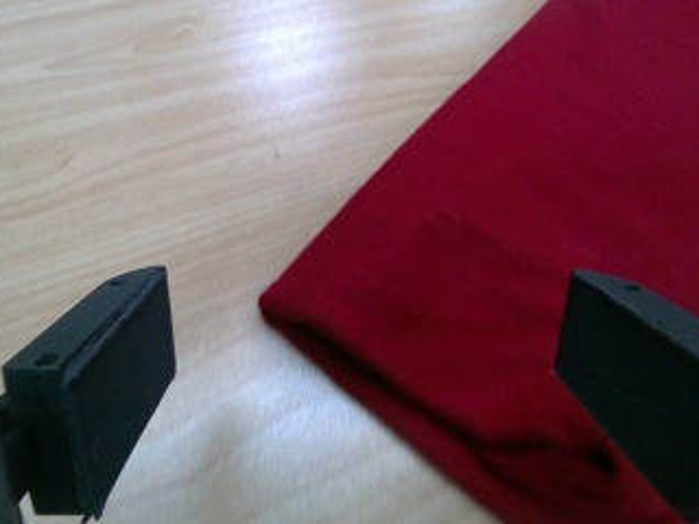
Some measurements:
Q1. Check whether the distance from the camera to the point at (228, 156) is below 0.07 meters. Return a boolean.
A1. false

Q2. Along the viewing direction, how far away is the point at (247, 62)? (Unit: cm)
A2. 21.0

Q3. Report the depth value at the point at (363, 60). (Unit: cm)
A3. 21.3

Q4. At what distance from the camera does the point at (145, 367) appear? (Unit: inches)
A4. 3.2

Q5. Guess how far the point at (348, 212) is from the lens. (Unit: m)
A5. 0.161

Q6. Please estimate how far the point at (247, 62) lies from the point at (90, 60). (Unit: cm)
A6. 7.3

